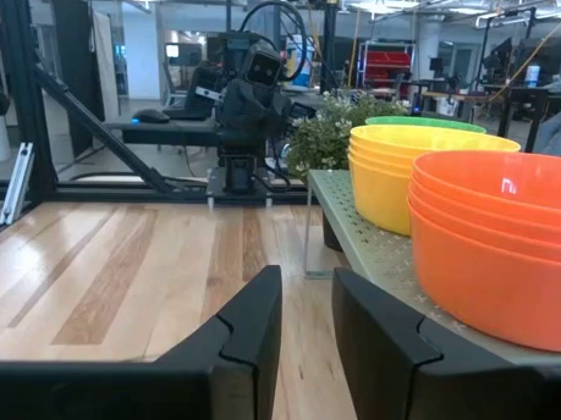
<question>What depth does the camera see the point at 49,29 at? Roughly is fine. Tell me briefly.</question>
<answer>Relative to the camera, the point at 49,29 sits at a depth of 312 cm.</answer>
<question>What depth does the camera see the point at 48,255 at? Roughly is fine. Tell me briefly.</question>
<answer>Relative to the camera, the point at 48,255 sits at a depth of 52 cm.</answer>
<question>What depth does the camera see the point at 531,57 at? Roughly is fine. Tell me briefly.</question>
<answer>Relative to the camera, the point at 531,57 sits at a depth of 373 cm.</answer>
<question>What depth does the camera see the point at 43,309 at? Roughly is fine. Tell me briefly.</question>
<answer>Relative to the camera, the point at 43,309 sits at a depth of 41 cm.</answer>
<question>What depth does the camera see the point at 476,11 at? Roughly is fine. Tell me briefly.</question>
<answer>Relative to the camera, the point at 476,11 sits at a depth of 406 cm.</answer>
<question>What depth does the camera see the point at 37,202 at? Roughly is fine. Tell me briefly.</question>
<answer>Relative to the camera, the point at 37,202 sits at a depth of 71 cm.</answer>
